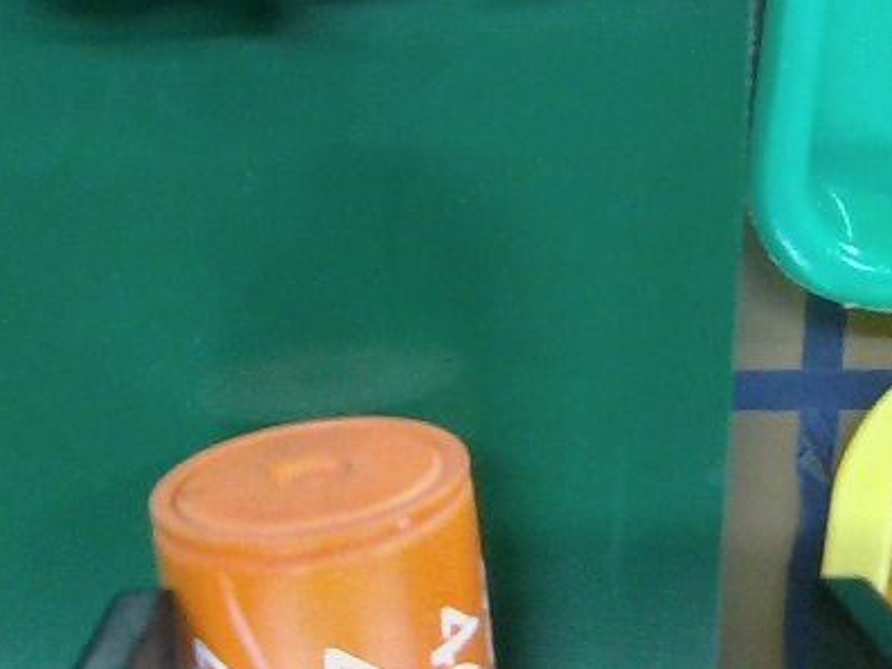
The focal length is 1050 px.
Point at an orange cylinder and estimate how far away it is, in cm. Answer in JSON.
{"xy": [320, 562], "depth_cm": 13.3}
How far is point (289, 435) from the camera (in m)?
0.164
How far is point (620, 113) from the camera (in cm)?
16.1
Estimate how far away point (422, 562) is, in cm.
13.8
